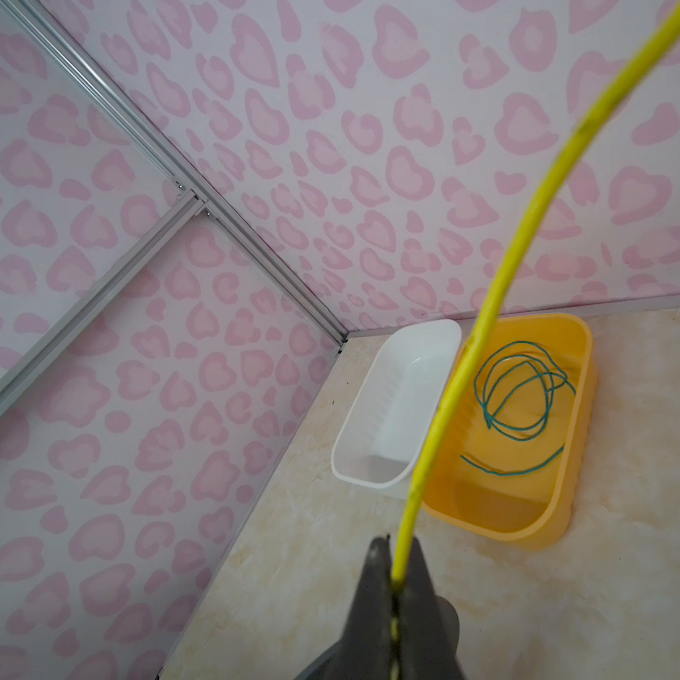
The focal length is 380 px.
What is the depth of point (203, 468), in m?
0.714
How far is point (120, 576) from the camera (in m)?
0.621
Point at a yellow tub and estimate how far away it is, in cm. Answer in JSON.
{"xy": [517, 511], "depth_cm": 39.7}
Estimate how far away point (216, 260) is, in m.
0.742
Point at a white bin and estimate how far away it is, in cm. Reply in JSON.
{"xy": [385, 428], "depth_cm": 59.6}
